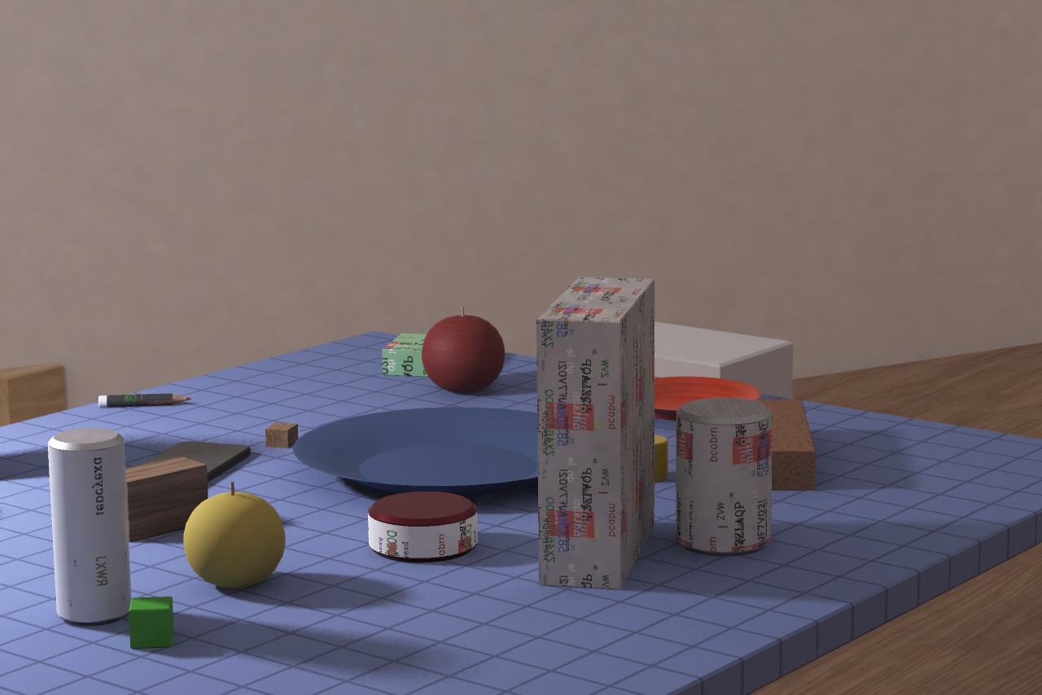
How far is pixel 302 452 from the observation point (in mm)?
2113

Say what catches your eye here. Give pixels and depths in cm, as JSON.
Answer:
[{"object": "can", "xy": [724, 476], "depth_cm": 186.2}, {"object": "block", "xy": [164, 496], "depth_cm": 194.8}]

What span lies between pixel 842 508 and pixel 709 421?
20.6 cm

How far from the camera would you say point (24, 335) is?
14.944 feet

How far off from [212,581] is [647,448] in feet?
1.173

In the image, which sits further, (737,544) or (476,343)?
(476,343)

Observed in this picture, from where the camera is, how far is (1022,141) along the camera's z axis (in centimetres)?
566.2

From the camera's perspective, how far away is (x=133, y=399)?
2368 mm

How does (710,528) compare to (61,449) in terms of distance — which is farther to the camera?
(710,528)

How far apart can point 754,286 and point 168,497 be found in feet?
11.516

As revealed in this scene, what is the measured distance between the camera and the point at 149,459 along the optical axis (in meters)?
2.180

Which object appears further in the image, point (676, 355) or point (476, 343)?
point (676, 355)

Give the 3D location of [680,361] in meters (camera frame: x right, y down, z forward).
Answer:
(0.232, 0.021, 3.565)

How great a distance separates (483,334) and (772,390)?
1.329m

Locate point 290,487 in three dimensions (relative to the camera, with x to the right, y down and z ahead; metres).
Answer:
(-0.197, 0.120, 2.084)

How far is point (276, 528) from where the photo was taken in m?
1.802

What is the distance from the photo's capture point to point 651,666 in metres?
1.641

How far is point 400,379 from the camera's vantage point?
247.5cm
